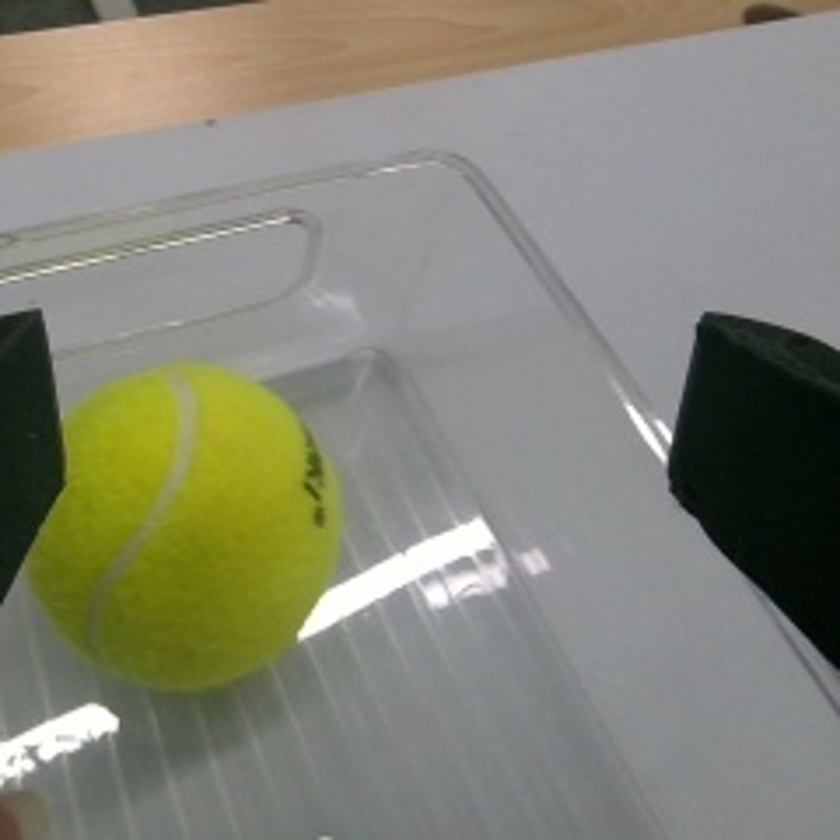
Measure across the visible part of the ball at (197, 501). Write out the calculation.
Real span ≈ 6.3 cm
Opposite edges: (151, 683), (231, 371)
Span in pixels = √((231 − 151)² + (683 − 371)²) = 322 px
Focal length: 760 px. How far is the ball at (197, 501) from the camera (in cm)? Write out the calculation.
Depth = focal length × real span ÷ span in pixels = 760 × 6.3 ÷ 322 = 14.9 cm
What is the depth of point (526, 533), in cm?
21.1
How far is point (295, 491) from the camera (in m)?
0.146
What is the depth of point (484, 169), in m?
0.290
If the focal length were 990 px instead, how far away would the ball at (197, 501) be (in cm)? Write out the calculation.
Depth = focal length × real span ÷ span in pixels = 990 × 6.3 ÷ 322 = 19.4 cm
